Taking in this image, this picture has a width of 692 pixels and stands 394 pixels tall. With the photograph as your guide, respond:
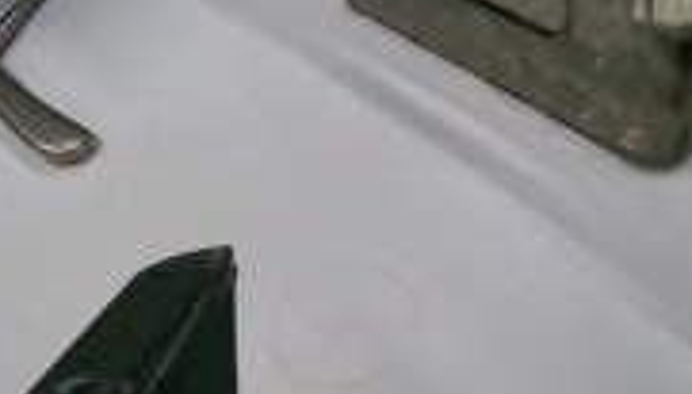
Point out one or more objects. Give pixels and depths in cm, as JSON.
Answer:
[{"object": "faint pencilled circle", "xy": [346, 330], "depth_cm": 21.5}]

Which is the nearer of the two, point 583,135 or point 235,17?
point 583,135

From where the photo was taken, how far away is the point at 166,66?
31.7 cm

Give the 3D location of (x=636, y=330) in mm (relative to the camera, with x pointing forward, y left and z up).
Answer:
(197, -71, -33)

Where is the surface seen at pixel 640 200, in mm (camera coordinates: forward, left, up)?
(226, -82, -1)

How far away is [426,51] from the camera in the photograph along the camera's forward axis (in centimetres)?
29.2

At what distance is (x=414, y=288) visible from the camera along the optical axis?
0.723ft

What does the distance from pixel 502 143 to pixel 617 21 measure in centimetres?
5.6

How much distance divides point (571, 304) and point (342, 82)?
0.399ft

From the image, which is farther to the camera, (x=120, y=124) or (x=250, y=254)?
(x=120, y=124)

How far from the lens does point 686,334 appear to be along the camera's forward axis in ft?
0.634

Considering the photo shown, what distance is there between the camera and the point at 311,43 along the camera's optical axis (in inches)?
12.21

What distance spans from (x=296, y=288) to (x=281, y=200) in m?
0.036

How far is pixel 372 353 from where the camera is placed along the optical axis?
0.208 metres

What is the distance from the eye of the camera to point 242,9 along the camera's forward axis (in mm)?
336

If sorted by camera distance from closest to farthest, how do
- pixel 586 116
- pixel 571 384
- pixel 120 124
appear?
1. pixel 571 384
2. pixel 586 116
3. pixel 120 124

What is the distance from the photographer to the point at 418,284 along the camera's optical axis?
221 millimetres
